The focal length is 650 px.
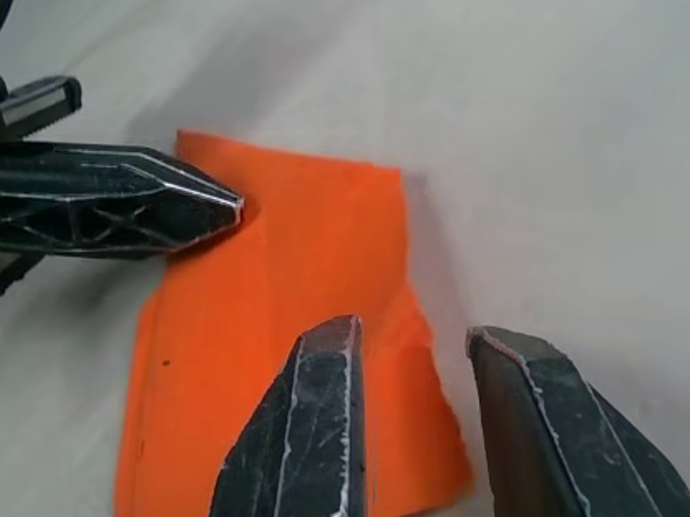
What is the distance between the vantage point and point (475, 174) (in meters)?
0.137

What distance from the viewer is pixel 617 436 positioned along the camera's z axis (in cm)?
7.0

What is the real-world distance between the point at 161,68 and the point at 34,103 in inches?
2.18

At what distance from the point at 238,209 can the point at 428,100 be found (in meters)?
0.057

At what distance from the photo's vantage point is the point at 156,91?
0.242 meters

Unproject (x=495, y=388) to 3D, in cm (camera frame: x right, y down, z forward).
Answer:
(2.1, 1.8, 9.0)

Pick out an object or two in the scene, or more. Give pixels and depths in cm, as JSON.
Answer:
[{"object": "paper", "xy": [259, 318], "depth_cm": 15.0}]

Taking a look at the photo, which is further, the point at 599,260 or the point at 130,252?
the point at 130,252

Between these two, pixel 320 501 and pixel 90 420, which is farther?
pixel 90 420

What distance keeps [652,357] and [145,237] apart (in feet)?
0.427

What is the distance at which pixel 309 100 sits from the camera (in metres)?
0.186

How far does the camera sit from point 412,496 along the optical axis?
106mm

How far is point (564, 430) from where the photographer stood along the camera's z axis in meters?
0.070

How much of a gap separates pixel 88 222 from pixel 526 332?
119 millimetres

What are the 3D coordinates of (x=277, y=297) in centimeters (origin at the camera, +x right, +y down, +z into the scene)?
(-1.5, 0.9, 15.0)

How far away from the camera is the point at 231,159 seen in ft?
0.632

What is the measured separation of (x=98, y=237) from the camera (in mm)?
177

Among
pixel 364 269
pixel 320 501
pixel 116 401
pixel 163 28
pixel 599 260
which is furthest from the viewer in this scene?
pixel 163 28
